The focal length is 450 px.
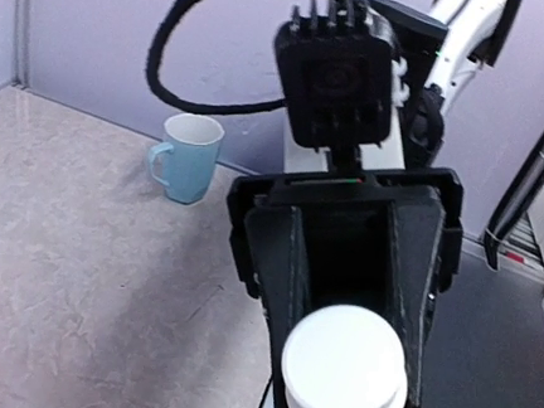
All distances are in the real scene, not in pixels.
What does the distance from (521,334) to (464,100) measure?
1.234ft

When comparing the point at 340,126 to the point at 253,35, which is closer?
the point at 340,126

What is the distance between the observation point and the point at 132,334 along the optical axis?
18.00 inches

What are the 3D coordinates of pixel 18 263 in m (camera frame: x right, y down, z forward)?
(-0.314, 0.068, 0.485)

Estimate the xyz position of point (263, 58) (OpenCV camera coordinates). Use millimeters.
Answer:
(-16, -240, 710)

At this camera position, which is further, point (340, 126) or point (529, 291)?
point (529, 291)

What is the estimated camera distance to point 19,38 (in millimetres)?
806

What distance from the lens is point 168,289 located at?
1.701 feet

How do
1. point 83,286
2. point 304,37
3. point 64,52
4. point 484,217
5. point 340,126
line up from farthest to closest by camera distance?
1. point 64,52
2. point 484,217
3. point 83,286
4. point 340,126
5. point 304,37

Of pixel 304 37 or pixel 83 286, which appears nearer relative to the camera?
pixel 304 37

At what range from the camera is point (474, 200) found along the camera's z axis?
71.9 centimetres

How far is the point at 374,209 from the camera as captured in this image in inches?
6.56

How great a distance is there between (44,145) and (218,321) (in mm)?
433

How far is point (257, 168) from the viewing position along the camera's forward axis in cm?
81.3

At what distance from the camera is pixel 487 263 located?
70.0 centimetres

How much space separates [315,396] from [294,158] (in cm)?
12.0

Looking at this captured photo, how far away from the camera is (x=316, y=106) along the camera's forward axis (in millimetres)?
140

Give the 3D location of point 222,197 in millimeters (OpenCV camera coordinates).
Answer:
(-76, -11, 679)

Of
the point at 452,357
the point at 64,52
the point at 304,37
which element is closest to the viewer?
the point at 304,37

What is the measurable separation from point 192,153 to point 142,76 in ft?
1.026

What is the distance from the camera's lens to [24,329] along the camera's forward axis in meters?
0.422

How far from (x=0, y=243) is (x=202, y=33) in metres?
0.460

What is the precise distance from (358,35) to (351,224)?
7.9 cm
